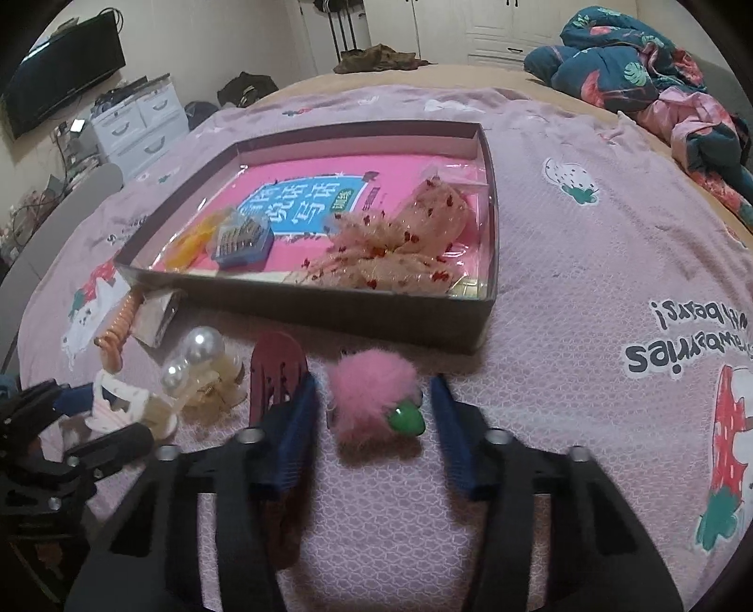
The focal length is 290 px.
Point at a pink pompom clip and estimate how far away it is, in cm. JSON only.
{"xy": [375, 387], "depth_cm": 9.7}
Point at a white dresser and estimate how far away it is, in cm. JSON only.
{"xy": [163, 122], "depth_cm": 98.1}
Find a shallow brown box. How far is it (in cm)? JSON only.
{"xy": [443, 321], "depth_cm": 11.9}
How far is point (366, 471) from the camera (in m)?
0.103
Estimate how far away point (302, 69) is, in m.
2.391
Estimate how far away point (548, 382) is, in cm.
11.2
